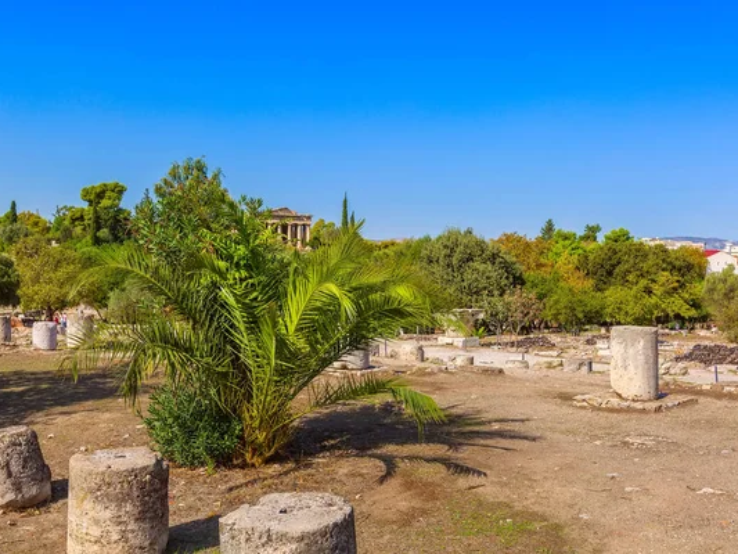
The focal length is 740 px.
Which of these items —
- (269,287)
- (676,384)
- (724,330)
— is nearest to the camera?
(269,287)

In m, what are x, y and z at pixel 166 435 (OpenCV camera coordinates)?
(-2.52, 1.98, 9.31)

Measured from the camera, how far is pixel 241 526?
490 cm

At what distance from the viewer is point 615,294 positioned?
4348 cm

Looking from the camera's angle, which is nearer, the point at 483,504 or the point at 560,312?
the point at 483,504

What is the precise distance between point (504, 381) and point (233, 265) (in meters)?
9.94

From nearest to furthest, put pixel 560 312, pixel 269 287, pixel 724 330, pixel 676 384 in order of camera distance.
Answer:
pixel 269 287 < pixel 676 384 < pixel 724 330 < pixel 560 312

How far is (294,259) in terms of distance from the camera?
9954mm

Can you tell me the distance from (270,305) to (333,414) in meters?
4.67

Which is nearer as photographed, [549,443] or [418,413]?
[418,413]

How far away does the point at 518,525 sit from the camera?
7317 mm

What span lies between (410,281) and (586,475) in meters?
3.23

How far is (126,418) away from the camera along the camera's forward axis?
1267cm

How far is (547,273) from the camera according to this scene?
53.6m

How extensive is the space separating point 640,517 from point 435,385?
30.8ft

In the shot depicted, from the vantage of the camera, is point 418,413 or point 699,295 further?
point 699,295

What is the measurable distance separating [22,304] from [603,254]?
120ft

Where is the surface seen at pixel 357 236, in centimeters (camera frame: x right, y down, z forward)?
(-14, -53, 962)

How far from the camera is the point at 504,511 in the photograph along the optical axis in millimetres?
7741

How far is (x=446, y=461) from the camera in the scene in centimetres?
962

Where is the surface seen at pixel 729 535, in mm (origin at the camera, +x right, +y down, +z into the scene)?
(3438, 2467, 7013)

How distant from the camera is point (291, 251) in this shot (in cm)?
1037

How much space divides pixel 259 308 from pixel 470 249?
110 ft
